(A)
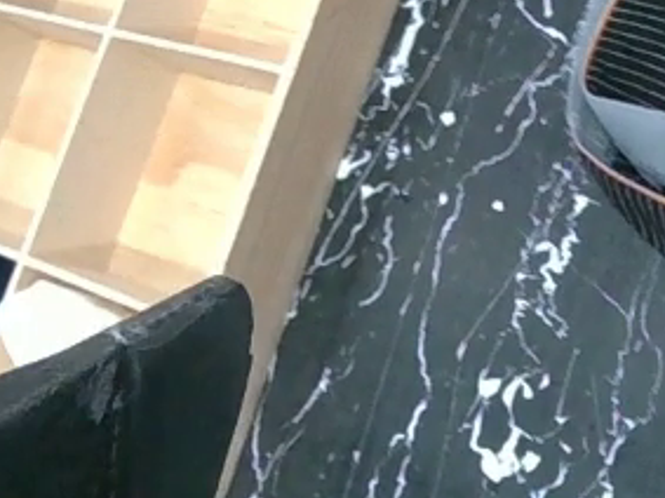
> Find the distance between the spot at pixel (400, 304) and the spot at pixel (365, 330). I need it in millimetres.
~19 mm
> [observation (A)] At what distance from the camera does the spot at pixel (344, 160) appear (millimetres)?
~471 mm
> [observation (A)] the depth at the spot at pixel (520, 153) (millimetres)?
~418 mm
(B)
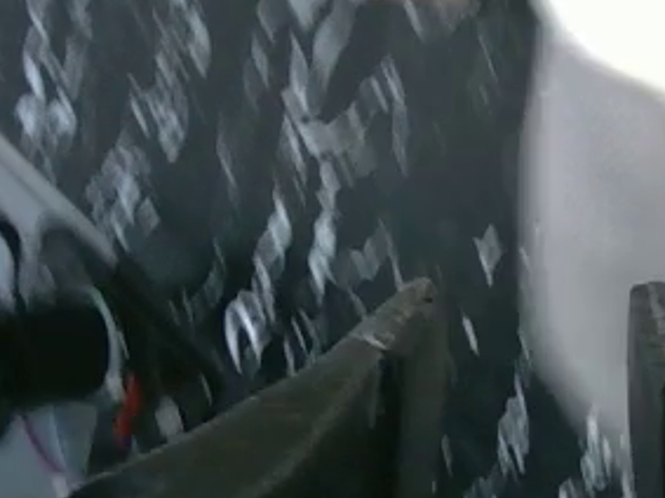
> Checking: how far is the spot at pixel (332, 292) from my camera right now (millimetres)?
~482 mm
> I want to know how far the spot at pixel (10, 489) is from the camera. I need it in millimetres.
~745 mm
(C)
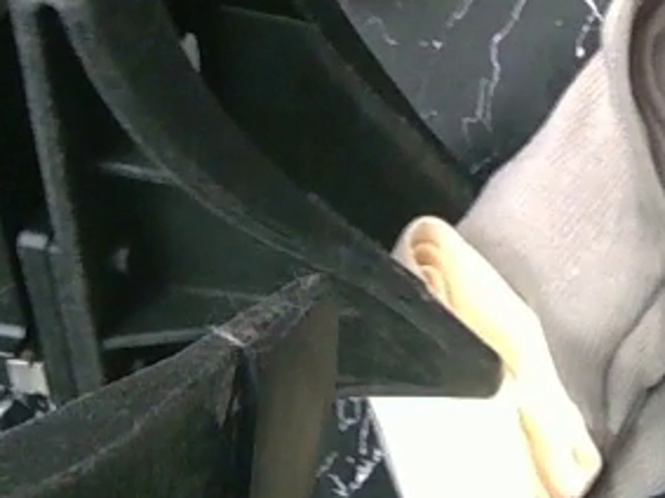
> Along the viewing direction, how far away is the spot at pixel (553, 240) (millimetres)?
~208 mm
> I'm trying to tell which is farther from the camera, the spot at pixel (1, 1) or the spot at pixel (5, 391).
the spot at pixel (5, 391)
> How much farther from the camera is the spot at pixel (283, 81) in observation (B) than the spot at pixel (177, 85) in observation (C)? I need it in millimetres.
324 mm
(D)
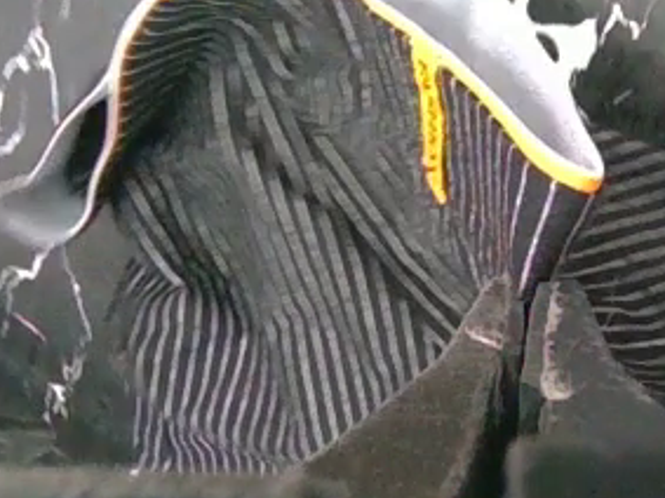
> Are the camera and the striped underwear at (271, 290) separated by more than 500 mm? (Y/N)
N
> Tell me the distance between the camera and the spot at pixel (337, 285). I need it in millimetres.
~312 mm
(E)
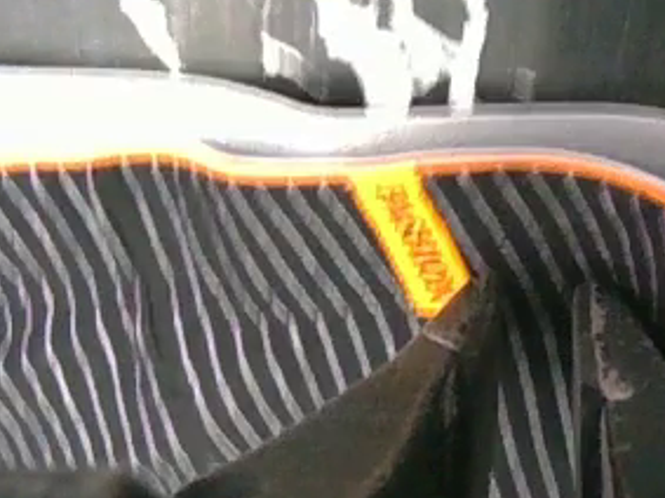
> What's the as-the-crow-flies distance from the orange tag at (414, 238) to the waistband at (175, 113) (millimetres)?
~42 mm
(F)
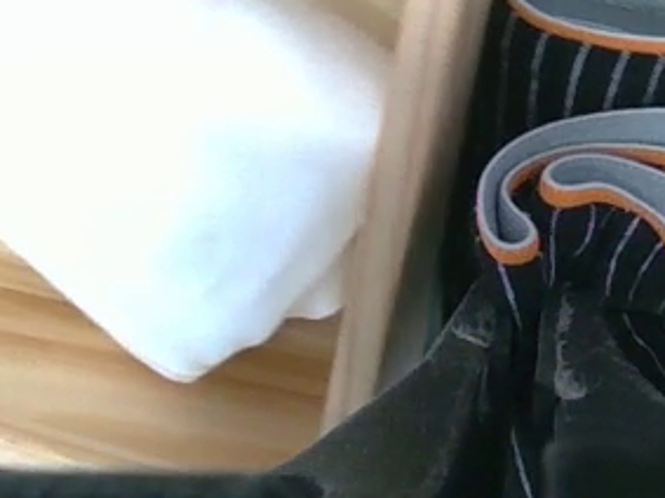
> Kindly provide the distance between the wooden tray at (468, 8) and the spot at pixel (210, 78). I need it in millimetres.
~40 mm
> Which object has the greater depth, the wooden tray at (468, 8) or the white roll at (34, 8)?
the white roll
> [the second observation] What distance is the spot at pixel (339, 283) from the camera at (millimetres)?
~478 mm
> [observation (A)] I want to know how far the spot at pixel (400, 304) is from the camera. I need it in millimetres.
~439 mm
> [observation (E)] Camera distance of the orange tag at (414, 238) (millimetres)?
~155 mm
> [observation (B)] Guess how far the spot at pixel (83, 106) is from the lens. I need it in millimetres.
~652 mm
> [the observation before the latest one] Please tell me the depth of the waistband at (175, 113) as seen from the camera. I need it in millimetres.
~165 mm
